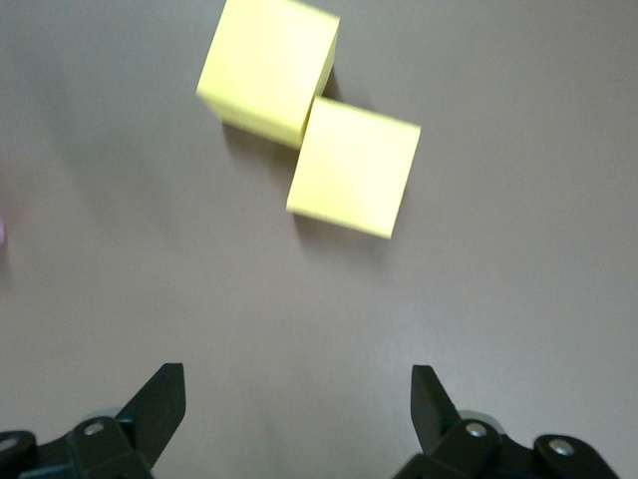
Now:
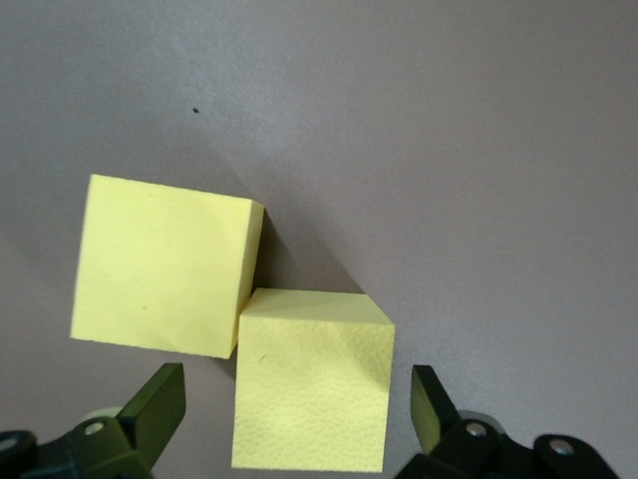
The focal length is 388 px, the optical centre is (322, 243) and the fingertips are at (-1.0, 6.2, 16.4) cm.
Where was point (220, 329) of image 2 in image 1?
[301, 100]
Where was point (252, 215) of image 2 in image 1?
[338, 31]
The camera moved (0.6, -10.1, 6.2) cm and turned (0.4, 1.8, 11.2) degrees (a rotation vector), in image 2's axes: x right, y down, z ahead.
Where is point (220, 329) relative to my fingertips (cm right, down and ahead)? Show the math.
In image 1: (301, 100)
Lens distortion: small
Without the rotation = (301, 100) rotated by (-0.4, -1.8, -11.2) degrees = (262, 111)
Shift in y = 111 - 329 = -218 px
Pixels from centre = 111 - 243 = -132 px
Depth = (focal length × move down - pixels from centre × move ahead) / shift = (388 × (-10.1) - (-132) × 6.2) / (-218) = (-3918.8 - (-818.4)) / (-218) = -3100.4 / (-218) = 14.2 cm
Right of the camera = (x - centre x) × depth / focal length = (220 - 322) × 14.2 / 388 = -3.7 cm
Down from the camera = (y - centre y) × depth / focal length = (329 - 243) × 14.2 / 388 = 3.1 cm
Offset = (right, down, depth) - fingertips = (-3.7, 3.1, 14.2) - (-1.0, 6.2, 16.4) = (-2.7, -3.1, -2.2) cm
Between the fingers? no
